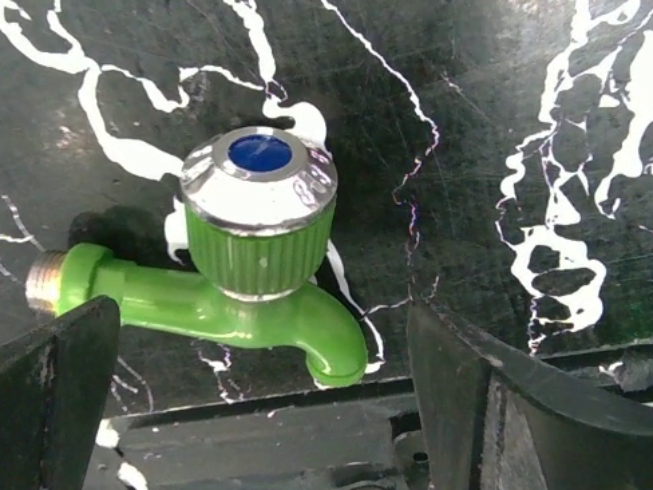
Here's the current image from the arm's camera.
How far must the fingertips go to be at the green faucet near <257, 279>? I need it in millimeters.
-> 11 millimeters
